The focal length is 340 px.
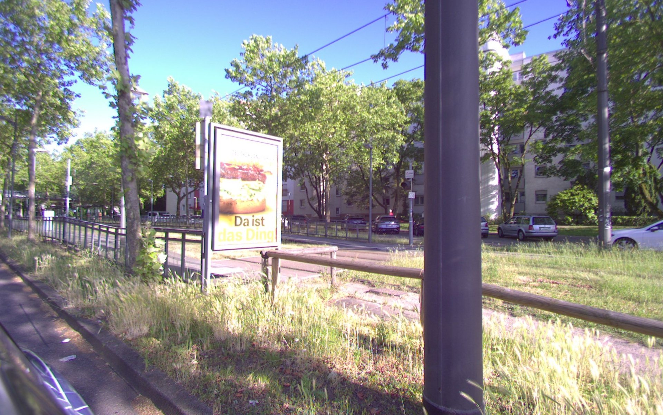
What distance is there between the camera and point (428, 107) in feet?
6.78

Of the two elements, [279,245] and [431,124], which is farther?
[279,245]

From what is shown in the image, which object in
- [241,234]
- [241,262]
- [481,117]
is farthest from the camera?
[241,262]

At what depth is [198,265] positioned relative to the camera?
9034 millimetres

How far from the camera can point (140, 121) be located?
18.3ft

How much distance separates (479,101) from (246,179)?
14.6ft

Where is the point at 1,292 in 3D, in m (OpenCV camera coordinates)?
(-6.19, 1.59, 6.56)

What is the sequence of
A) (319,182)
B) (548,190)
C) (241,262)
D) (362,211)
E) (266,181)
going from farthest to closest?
(362,211), (319,182), (548,190), (241,262), (266,181)

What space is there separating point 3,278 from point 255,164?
6.96 metres

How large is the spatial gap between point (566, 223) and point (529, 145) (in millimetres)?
7964

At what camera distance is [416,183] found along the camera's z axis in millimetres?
46548

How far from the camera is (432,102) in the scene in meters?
2.13

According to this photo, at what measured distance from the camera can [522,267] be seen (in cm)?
875

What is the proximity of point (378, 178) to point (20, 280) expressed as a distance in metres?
35.1

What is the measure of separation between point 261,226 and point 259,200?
0.43 metres

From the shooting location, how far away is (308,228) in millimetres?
19389

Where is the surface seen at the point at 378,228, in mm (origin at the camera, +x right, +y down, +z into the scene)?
(3962, 1578, 25869)

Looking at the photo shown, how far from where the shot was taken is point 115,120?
530cm

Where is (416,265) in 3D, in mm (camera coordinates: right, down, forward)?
(2287, 1456, 8699)

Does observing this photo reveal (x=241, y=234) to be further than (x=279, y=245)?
No

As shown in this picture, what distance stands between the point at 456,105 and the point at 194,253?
1147 centimetres

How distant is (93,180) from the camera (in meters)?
49.9

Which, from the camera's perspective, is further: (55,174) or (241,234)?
(55,174)
